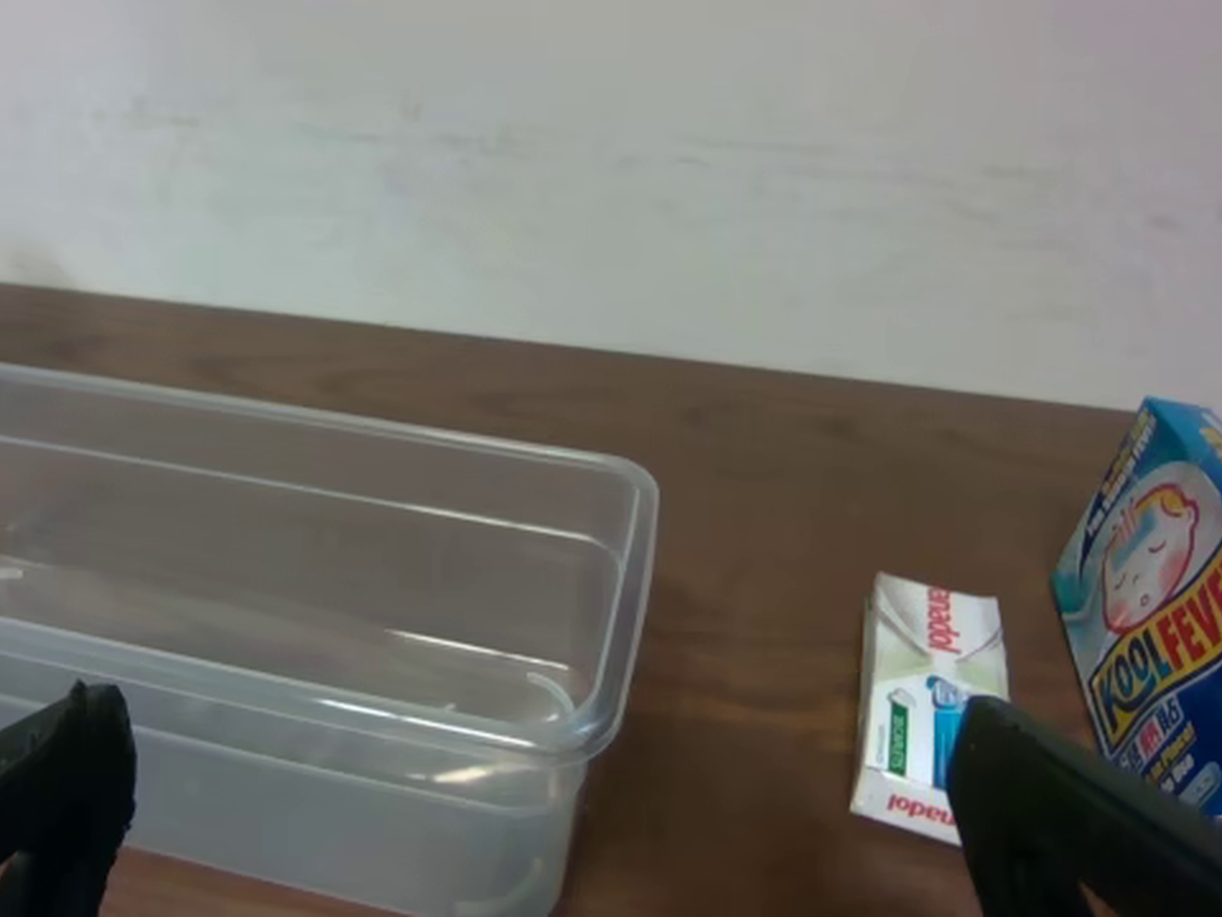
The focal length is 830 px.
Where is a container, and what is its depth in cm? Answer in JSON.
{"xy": [347, 587], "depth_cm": 34.8}
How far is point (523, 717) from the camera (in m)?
0.318
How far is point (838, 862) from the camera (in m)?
0.271
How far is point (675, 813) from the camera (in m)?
0.284
